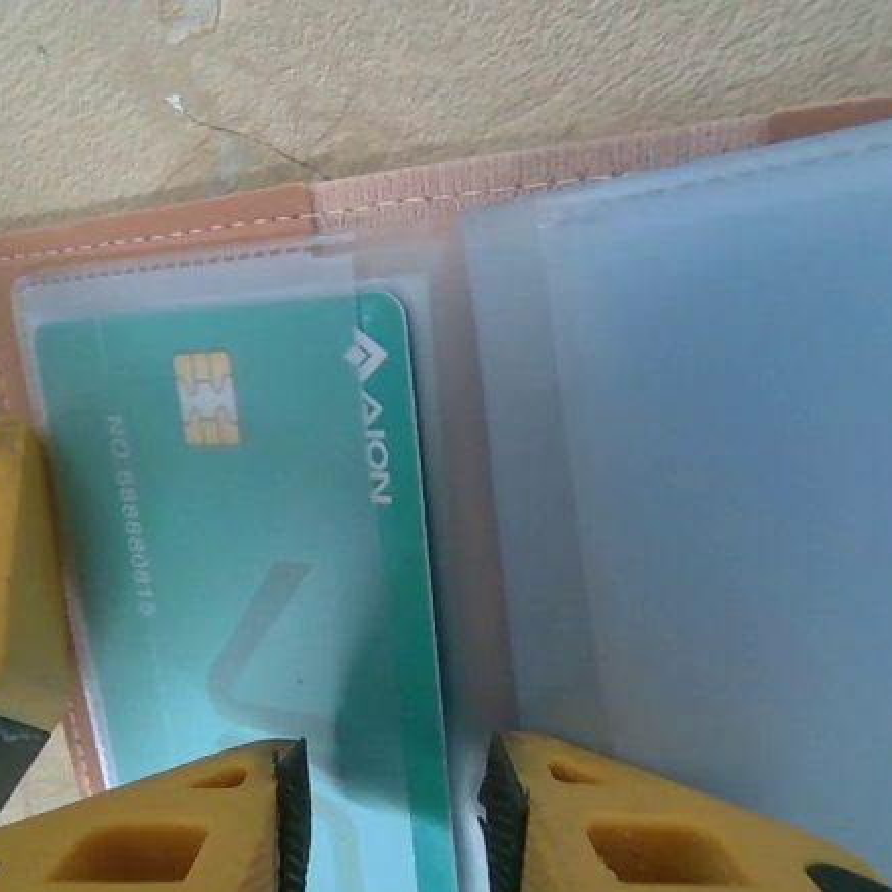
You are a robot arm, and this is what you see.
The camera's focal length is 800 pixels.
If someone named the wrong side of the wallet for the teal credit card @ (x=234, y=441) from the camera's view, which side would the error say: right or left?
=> right
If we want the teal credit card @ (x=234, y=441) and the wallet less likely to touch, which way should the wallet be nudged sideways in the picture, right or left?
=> right
